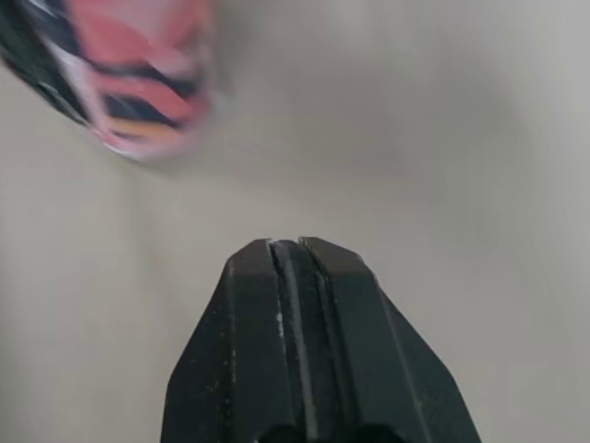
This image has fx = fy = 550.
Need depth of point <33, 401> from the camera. Around 7.2 inches
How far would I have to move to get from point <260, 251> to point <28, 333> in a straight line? Around 5.6 inches
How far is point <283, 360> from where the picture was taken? Around 2.5 inches
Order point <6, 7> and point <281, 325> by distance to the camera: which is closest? Point <281, 325>
